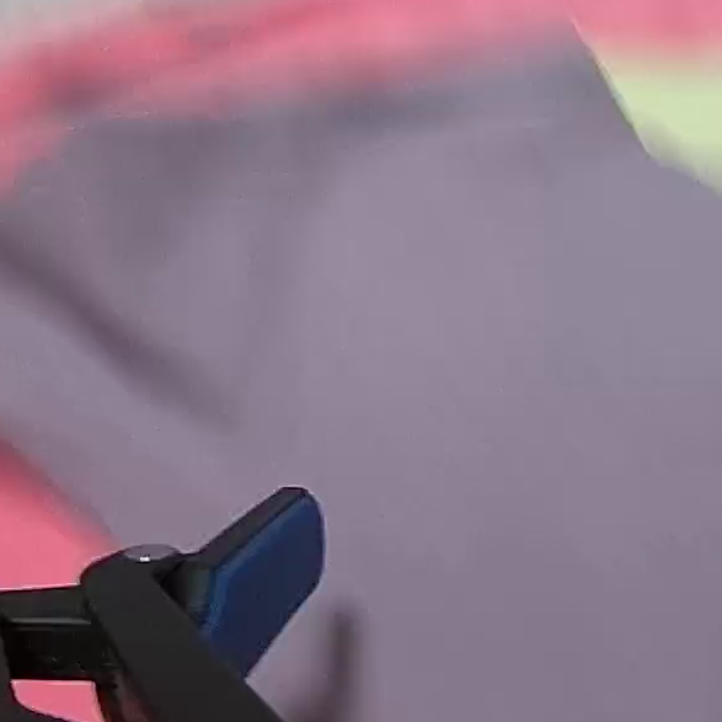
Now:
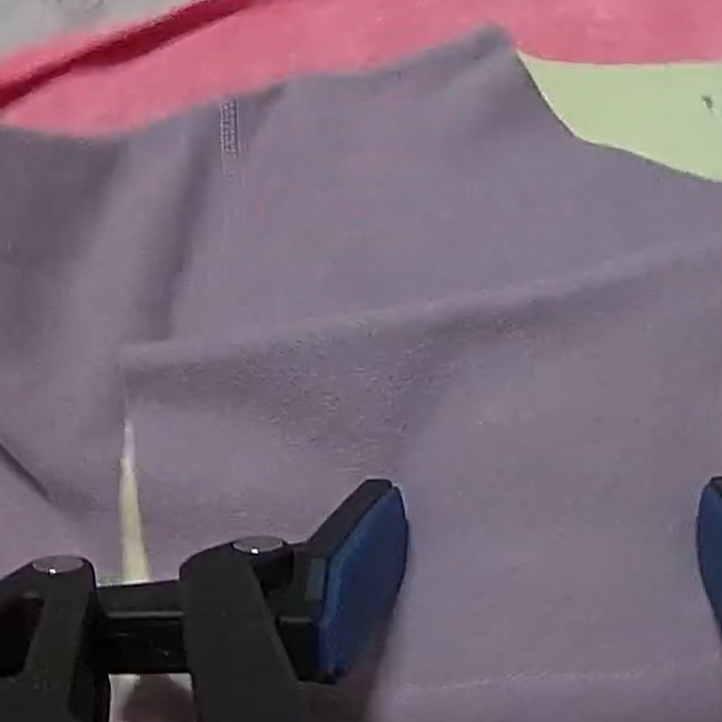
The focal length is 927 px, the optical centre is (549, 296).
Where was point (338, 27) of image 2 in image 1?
[391, 1]
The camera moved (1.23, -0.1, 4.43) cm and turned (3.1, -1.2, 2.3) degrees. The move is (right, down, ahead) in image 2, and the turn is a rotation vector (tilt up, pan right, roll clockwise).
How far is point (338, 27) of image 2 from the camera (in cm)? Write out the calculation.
In image 1: (391, 1)
Lens distortion: too large to triangulate
Depth by eye ≈ 27.4 cm
